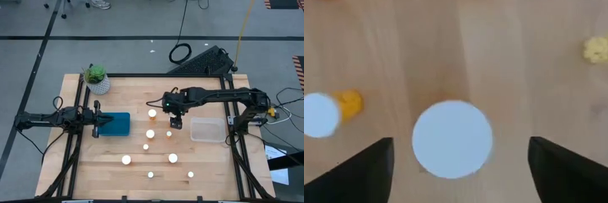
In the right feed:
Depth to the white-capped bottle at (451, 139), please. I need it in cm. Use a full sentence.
Measured from the camera, the white-capped bottle at (451, 139) is 15.0 cm away.
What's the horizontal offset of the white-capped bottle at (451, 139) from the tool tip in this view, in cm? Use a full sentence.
Measured left/right from the fingertips, the white-capped bottle at (451, 139) sits 0.1 cm to the left.
